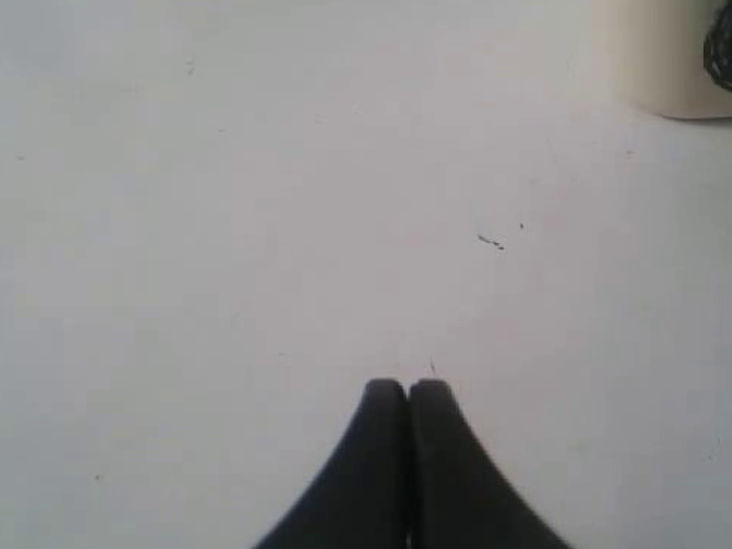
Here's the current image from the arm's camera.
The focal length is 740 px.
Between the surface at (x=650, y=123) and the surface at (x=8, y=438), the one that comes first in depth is the surface at (x=8, y=438).
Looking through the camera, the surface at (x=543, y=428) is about 25 cm away.
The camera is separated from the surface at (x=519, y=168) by 35 cm.
